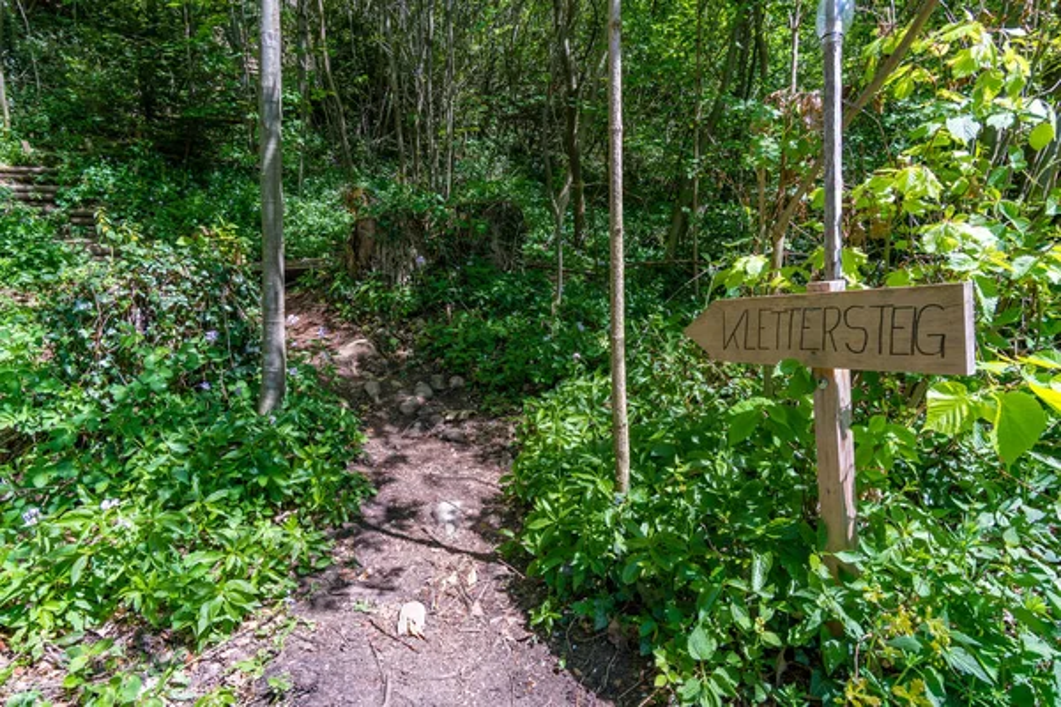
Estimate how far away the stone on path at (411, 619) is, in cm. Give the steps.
Endpoints: (416, 600), (416, 637)
Real span ≈ 16.9 cm
Apparent span = 637 - 600 = 37 px
Focal length ≈ 530 px
Depth = focal length * real span / apparent span = 530 * 16.9 / 37 = 242.1 cm
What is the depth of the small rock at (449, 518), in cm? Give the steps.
Endpoints: (447, 500), (447, 536)
Real span ≈ 21.5 cm
Apparent span = 536 - 500 = 36 px
Depth = focal length * real span / apparent span = 530 * 21.5 / 36 = 316.5 cm
